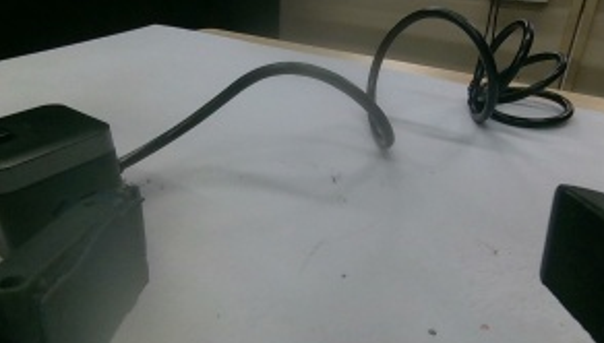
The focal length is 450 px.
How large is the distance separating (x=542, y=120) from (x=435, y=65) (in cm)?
125.5

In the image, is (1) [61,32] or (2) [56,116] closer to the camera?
(2) [56,116]

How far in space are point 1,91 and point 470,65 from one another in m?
1.35

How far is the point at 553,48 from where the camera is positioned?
1.33 m

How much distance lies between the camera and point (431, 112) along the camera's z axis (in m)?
0.37

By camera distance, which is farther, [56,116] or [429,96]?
[429,96]

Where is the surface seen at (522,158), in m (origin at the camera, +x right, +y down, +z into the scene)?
(0.147, -0.009, 0.299)

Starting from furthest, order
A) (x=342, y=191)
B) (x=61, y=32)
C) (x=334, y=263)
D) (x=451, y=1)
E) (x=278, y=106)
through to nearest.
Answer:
(x=451, y=1)
(x=61, y=32)
(x=278, y=106)
(x=342, y=191)
(x=334, y=263)

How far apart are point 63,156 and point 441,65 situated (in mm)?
1475

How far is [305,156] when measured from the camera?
1.007ft

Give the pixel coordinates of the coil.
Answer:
(516, 83)

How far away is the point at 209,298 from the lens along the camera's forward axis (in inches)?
7.64

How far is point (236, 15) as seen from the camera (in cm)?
147.3

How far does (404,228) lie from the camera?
236 millimetres

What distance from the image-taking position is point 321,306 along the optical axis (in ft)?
0.62

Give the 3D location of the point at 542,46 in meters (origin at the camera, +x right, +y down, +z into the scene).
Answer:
(0.723, -0.376, 1.342)

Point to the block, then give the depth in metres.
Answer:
(25, 176), 0.186 metres

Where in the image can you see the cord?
(284, 69)

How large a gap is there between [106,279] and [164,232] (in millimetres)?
164

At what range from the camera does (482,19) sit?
138.3cm
